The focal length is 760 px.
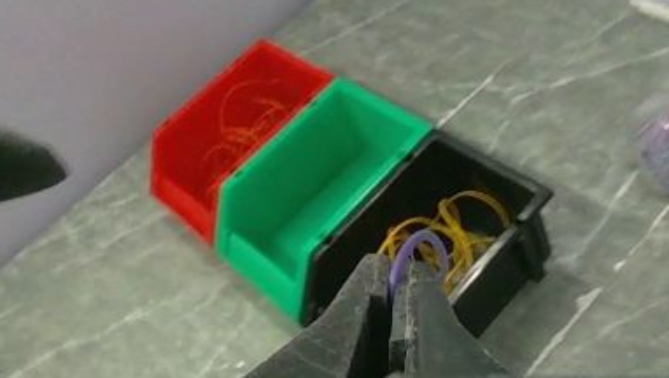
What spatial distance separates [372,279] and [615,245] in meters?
0.480

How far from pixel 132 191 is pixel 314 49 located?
0.244m

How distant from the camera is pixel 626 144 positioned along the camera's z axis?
610 mm

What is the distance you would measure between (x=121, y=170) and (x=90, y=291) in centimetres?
15.0

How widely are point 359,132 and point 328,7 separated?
249mm

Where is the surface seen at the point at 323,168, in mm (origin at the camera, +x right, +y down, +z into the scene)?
(-8, -18, 693)

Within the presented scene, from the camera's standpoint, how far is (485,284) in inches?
20.35

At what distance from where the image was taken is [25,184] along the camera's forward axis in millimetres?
243

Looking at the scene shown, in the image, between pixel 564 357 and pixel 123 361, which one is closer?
pixel 564 357

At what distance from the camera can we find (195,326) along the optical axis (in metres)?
0.672

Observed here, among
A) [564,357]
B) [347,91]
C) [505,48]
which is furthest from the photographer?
[505,48]

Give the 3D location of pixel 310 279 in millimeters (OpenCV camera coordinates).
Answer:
(-16, 66, 568)

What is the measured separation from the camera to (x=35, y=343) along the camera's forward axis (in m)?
0.735

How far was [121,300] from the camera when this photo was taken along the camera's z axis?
28.57 inches

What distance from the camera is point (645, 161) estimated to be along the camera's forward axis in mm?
559

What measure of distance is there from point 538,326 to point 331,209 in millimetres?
224

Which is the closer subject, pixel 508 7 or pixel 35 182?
pixel 35 182

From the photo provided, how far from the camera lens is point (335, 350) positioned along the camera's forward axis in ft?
0.312

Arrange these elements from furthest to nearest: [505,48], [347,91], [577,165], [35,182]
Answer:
[505,48] → [347,91] → [577,165] → [35,182]

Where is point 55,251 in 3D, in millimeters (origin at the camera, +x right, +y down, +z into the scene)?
(-277, 62, 804)

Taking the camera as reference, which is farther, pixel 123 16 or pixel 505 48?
pixel 123 16

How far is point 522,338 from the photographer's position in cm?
54.4

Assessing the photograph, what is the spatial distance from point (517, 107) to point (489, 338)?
0.231 m
